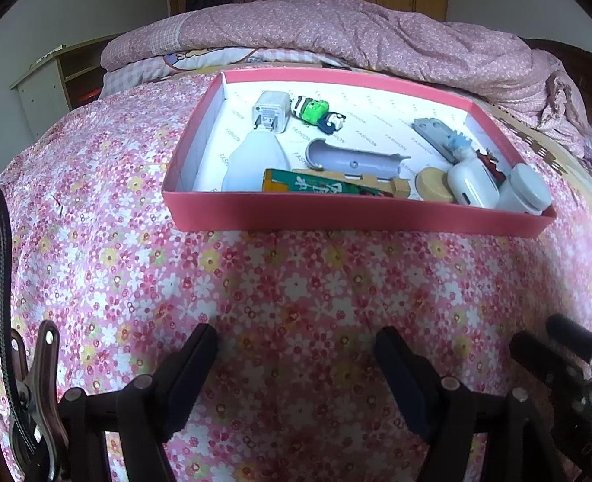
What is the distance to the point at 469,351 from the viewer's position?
11.2 centimetres

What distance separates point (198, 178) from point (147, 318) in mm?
97

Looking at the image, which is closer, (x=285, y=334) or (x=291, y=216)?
(x=285, y=334)

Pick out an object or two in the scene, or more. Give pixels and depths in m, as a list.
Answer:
- floral bedspread (289,283): 0.130 m
- pink box (349,218): 0.139 m

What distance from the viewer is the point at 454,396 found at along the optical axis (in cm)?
5.9

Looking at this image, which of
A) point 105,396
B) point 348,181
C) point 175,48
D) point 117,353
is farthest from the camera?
point 175,48

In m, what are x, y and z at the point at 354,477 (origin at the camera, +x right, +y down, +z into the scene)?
(0.026, 0.102, 0.078)

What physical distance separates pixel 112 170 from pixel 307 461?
0.779 feet

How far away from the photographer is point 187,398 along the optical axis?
70mm

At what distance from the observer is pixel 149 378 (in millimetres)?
66

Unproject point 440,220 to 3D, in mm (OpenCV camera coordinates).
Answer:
(86, -13, 142)

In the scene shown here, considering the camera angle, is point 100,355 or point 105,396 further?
point 100,355

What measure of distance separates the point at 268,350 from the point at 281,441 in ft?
0.140

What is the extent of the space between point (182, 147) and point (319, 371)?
14.6 cm

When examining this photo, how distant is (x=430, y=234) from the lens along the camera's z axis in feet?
0.502

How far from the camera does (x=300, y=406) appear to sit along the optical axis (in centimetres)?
9.8

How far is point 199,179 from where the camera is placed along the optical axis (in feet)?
0.548

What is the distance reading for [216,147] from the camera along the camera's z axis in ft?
0.616
